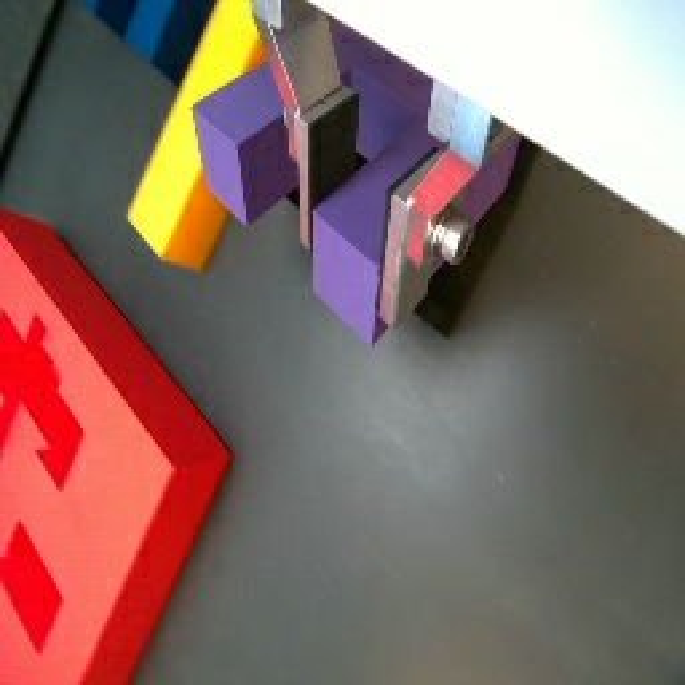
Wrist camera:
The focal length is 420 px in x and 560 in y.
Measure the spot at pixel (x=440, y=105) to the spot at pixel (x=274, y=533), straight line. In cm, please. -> 20.5 cm
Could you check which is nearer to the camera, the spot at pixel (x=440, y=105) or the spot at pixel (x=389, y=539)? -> the spot at pixel (x=440, y=105)
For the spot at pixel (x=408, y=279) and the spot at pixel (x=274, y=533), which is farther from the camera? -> the spot at pixel (x=274, y=533)
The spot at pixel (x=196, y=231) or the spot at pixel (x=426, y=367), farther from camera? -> the spot at pixel (x=196, y=231)
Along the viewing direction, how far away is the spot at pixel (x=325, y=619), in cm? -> 23.6 cm
